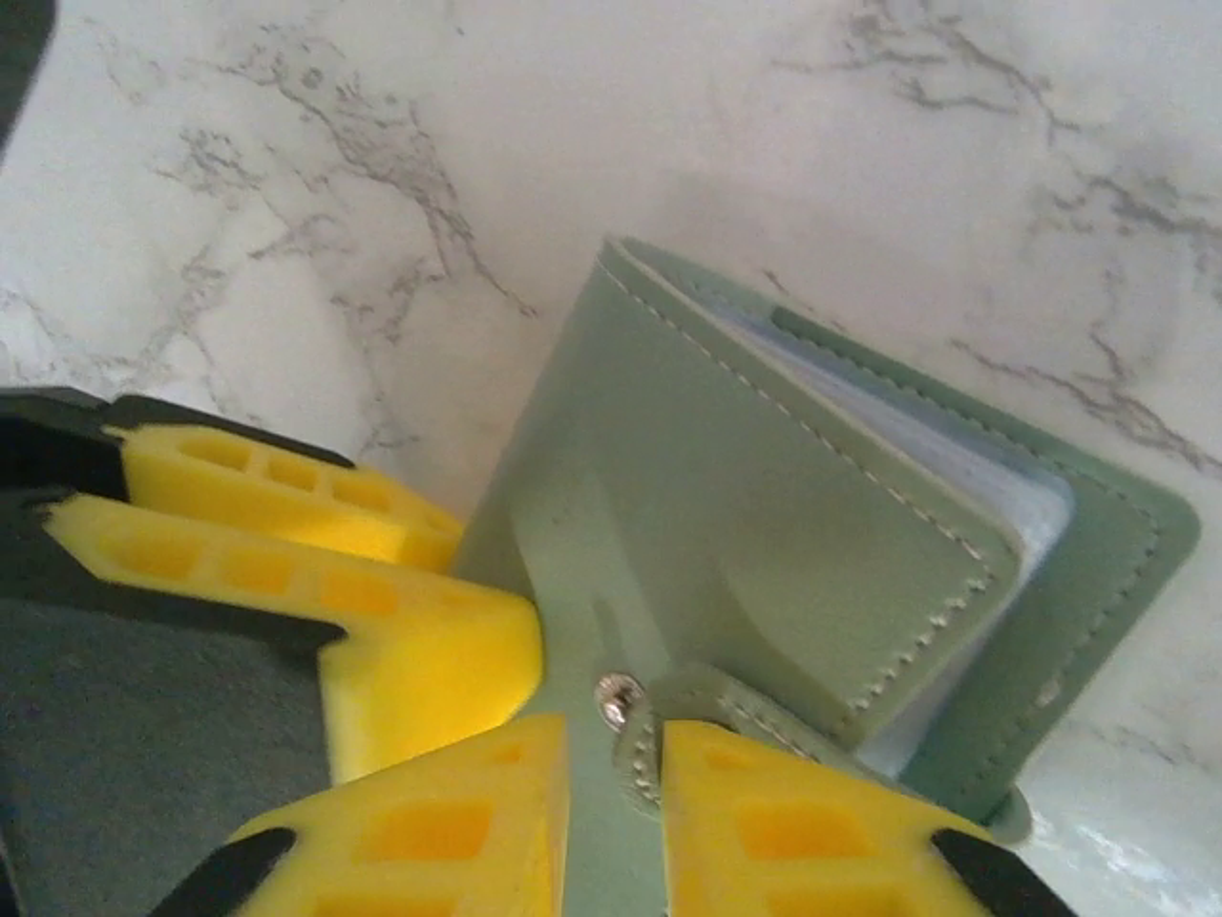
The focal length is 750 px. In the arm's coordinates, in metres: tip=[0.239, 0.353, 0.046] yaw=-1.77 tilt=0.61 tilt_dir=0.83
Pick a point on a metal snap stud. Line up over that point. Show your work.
Metal snap stud: at (611, 702)
Going straight down, the gripper lands at: (651, 724)
Error right in the image ≈ -0.008 m
Error up in the image ≈ -0.001 m
Image right, in the arm's axes = (cos(yaw), sin(yaw)) = (cos(-1.77), sin(-1.77)) = (-0.198, -0.980)
Image up, in the arm's axes = (-sin(yaw), cos(yaw)) = (0.980, -0.198)
Move = error right × image right + error up × image up = -0.008 × (-0.198, -0.980) + (-0.001) × (0.980, -0.198) = (0.001, 0.008) m
New position = tip + move = (0.239, 0.353) + (0.001, 0.008) = (0.240, 0.361) m
Length of the move = √(0.001² + 0.008²) = 0.008 m
Lined up before moving (within 0.02 m)? 0.008 < 0.02, so yes
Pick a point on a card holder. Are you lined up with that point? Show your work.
Card holder: at (764, 556)
Going straight down, the gripper lands at: (651, 724)
Error right in the image ≈ 0.014 m
Error up in the image ≈ 0.024 m
Image right, in the arm's axes = (cos(yaw), sin(yaw)) = (cos(-1.77), sin(-1.77)) = (-0.198, -0.980)
Image up, in the arm's axes = (-sin(yaw), cos(yaw)) = (0.980, -0.198)
Move = error right × image right + error up × image up = 0.014 × (-0.198, -0.980) + 0.024 × (0.980, -0.198) = (0.021, -0.018) m
New position = tip + move = (0.239, 0.353) + (0.021, -0.018) = (0.260, 0.335) m
Length of the move = √(0.021² + (-0.018)²) = 0.028 m
Lined up (within 0.02 m)? 0.028 ≥ 0.02, so no
